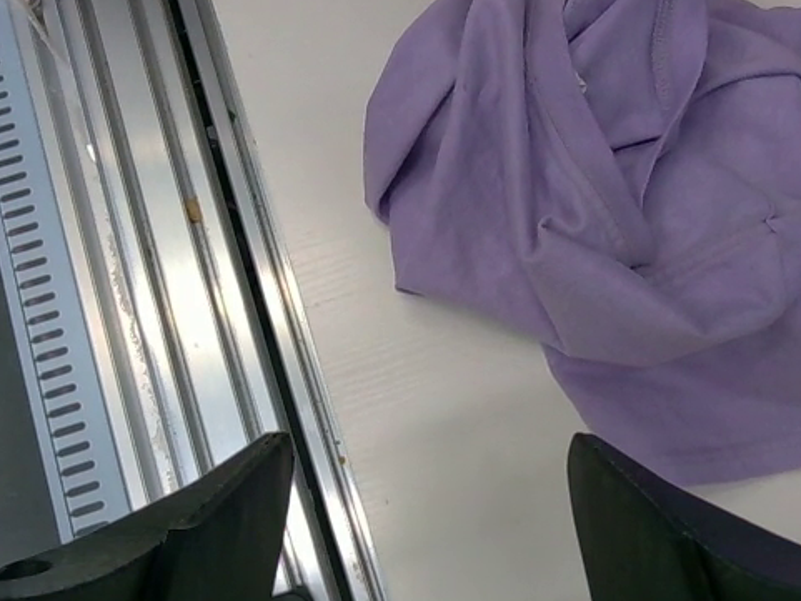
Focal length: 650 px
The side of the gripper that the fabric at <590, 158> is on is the right.
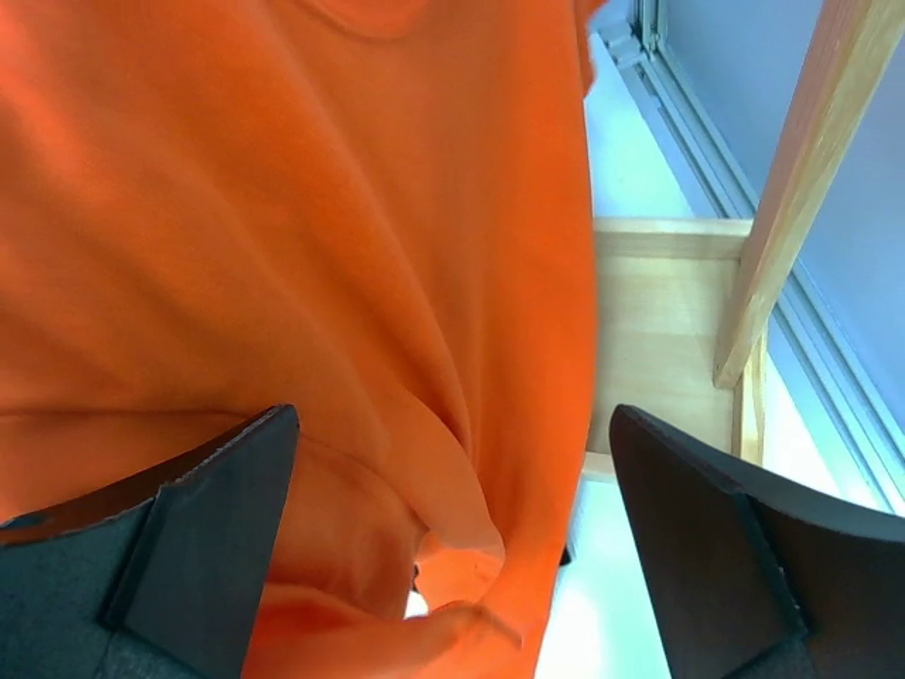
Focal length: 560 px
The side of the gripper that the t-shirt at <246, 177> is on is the left.
